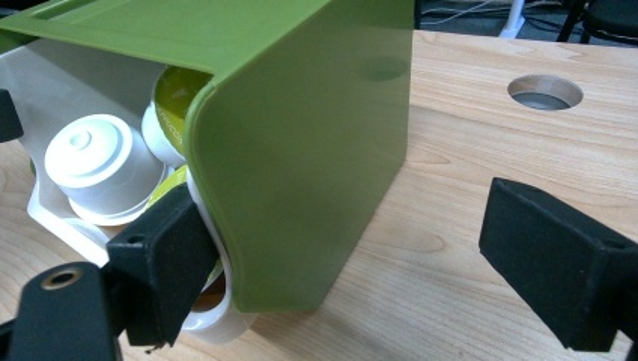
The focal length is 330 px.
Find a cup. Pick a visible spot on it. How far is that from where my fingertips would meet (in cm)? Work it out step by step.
Where the fingertips would meet: pixel (344, 199), depth ≈ 11.2 cm
Cup: pixel (103, 167), depth ≈ 13.9 cm
Ahead = object depth − fingertip depth = 13.9 − 11.2 = 2.7 cm
Right of the fingertips ≈ -10.1 cm
Down from the fingertips ≈ -1.2 cm
Total distance = √(ahead² + right² + down²) = √(2.7² + (-10.1)² + (-1.2)²) = 10.5 cm
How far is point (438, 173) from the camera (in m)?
0.212
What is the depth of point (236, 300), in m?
0.093
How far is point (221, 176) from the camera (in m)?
0.078
